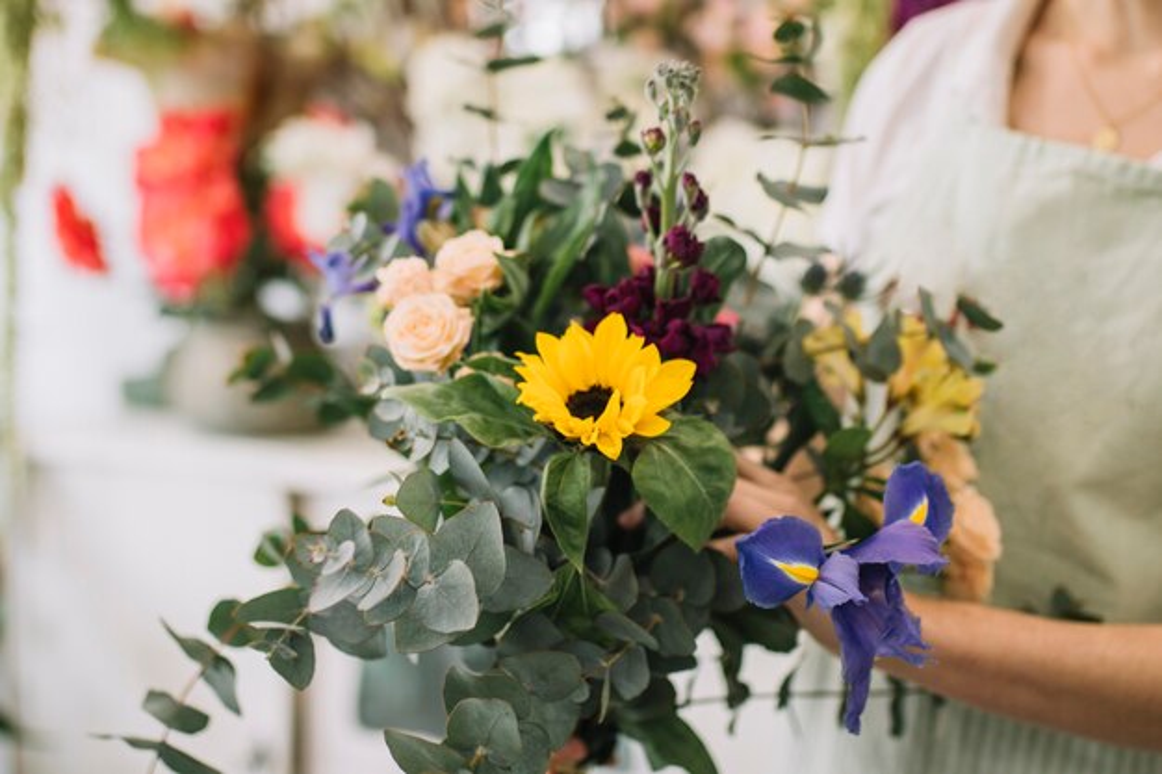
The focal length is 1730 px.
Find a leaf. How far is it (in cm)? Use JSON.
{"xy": [474, 409], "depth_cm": 93.5}
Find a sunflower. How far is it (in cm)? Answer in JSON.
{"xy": [602, 385], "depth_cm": 90.5}
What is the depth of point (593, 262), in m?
1.08
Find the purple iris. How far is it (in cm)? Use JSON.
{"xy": [856, 576], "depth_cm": 87.3}
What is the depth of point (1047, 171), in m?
1.24
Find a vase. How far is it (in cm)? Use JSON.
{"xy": [216, 388], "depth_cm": 213.8}
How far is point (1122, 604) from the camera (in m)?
1.22
